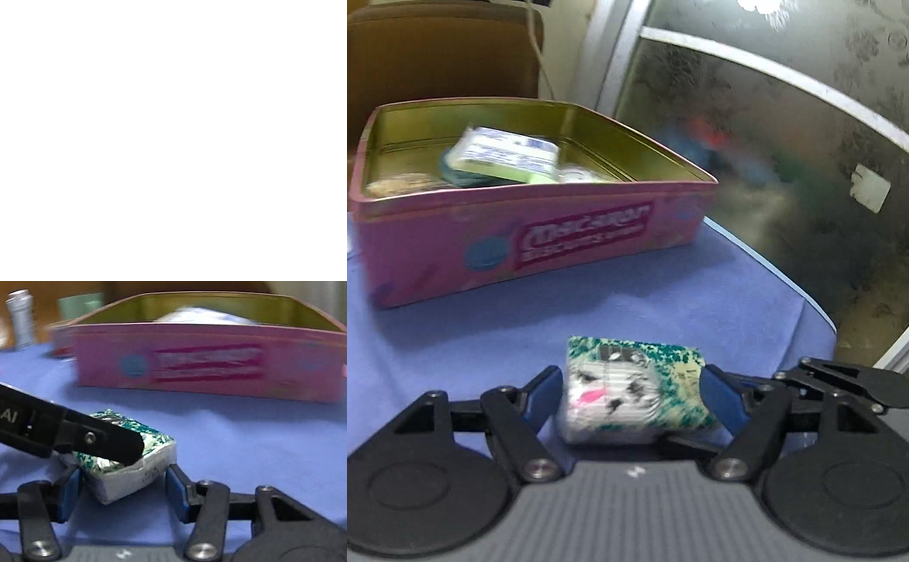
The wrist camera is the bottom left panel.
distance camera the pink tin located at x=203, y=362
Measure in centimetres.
24.8 cm
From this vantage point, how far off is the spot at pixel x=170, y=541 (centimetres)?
13.2 cm
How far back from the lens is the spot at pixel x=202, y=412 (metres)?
0.236 m
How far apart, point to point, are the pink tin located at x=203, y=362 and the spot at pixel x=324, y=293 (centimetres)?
49.2 cm
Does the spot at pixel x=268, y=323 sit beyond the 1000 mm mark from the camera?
no
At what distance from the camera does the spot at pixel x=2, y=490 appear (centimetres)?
15.7 cm
